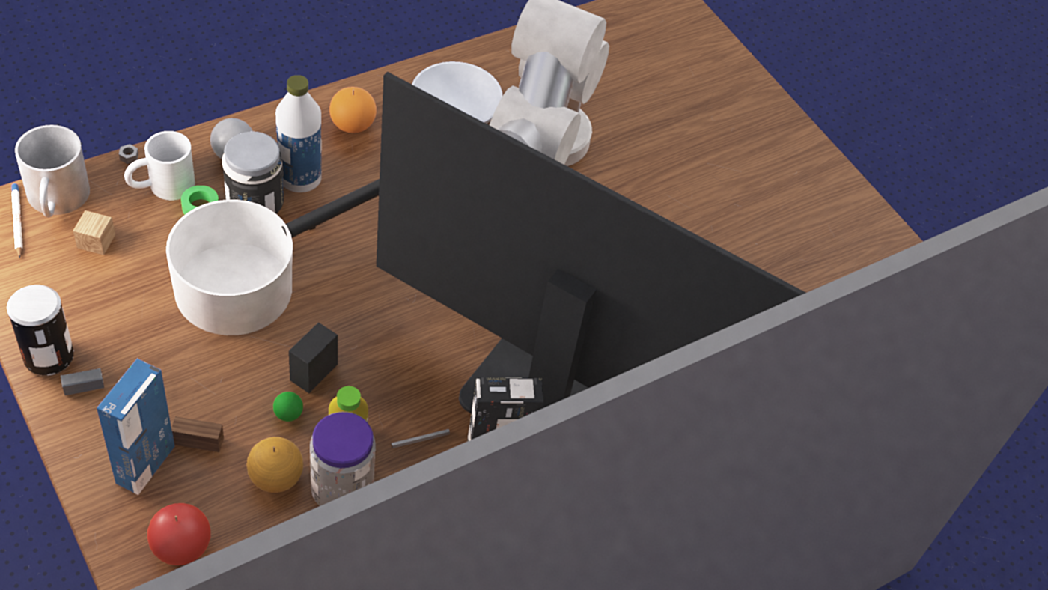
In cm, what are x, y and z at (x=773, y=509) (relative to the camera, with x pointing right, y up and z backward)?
(32.6, -28.0, -180.3)

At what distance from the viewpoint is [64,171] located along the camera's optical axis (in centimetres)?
196.2

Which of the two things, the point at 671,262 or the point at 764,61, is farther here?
the point at 764,61

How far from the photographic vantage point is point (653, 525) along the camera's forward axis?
1.599 m

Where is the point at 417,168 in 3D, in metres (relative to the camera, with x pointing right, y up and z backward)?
(-0.133, 0.158, -1.724)

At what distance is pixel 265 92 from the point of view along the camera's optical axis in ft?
10.173

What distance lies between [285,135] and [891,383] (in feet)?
3.031

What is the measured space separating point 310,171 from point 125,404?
559 millimetres

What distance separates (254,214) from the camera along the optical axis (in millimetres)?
1966

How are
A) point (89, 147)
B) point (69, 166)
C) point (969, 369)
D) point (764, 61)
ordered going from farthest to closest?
1. point (764, 61)
2. point (89, 147)
3. point (69, 166)
4. point (969, 369)

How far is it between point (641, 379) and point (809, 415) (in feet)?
1.251

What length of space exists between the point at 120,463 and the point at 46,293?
0.254 meters

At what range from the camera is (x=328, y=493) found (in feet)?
5.685

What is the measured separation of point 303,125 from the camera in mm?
1989

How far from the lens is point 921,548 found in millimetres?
2453

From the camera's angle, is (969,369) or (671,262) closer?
(671,262)

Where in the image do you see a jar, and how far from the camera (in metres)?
(340, 456), 1.680 metres

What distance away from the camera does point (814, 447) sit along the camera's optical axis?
1697 mm
